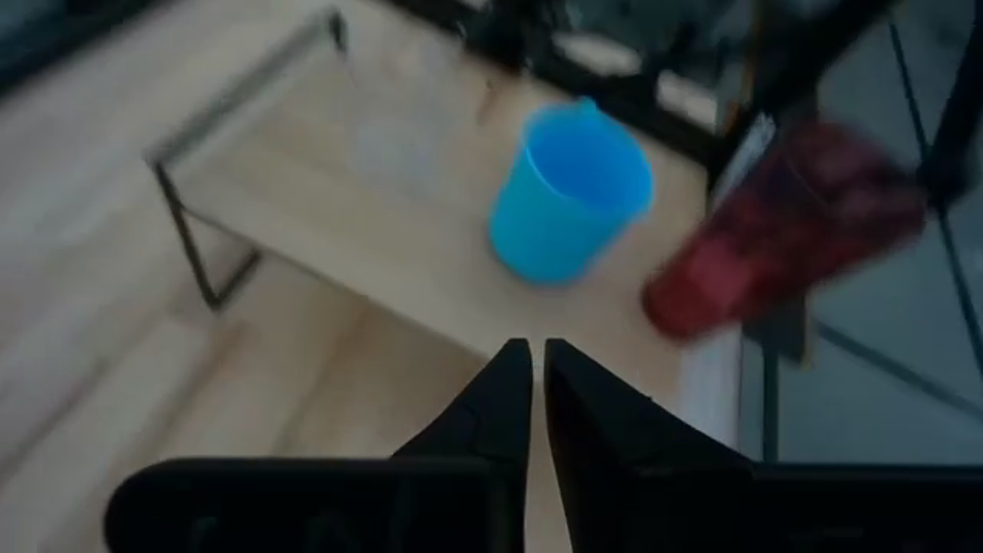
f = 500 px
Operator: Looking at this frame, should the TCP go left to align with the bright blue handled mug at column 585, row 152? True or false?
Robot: False.
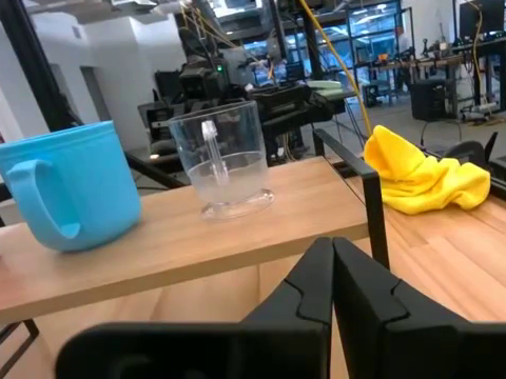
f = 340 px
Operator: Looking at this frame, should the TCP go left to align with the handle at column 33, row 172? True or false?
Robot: True.
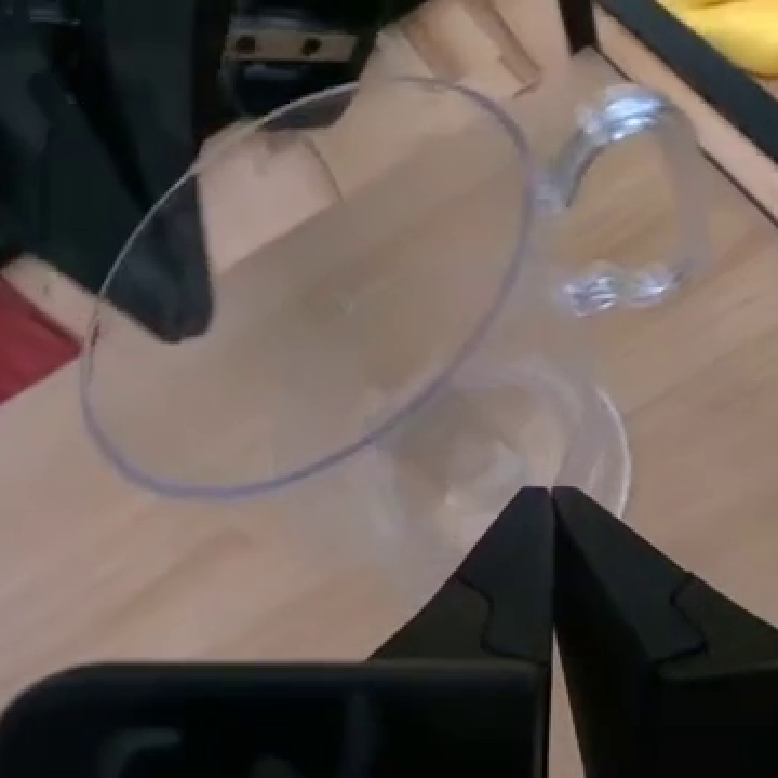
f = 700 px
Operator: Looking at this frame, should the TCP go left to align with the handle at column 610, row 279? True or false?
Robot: False.
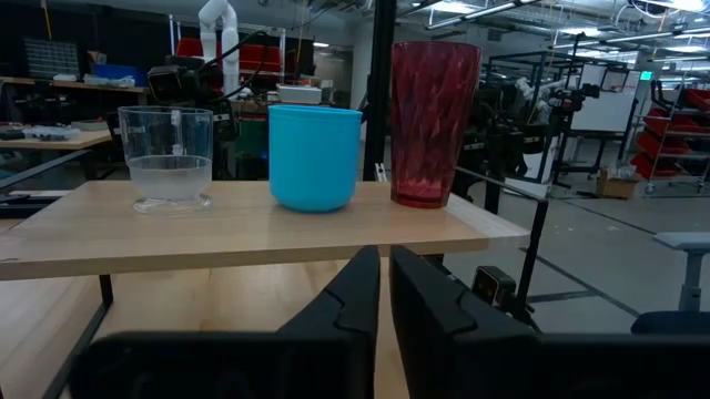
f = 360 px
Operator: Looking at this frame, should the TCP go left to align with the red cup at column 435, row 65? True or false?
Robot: False.
